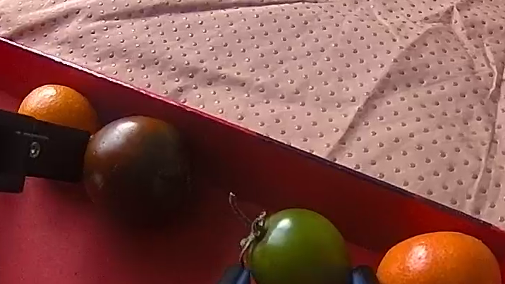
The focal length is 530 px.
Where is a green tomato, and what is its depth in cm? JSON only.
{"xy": [299, 261], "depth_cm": 13.6}
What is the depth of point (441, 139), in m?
0.212
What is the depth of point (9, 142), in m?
0.112
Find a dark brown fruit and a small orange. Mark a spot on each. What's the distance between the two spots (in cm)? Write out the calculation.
Dark brown fruit: at (138, 173), depth: about 17.0 cm
Small orange: at (451, 268), depth: about 14.1 cm
Gap in the image plane: about 9.9 cm
Depth gap = 17.0 - 14.1 = 2.9 cm
Straight-line distance = sqrt(gap in the image plane^2 + depth gap^2) = sqrt(9.9^2 + 2.9^2) = 10.3 cm
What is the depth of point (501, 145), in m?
0.214
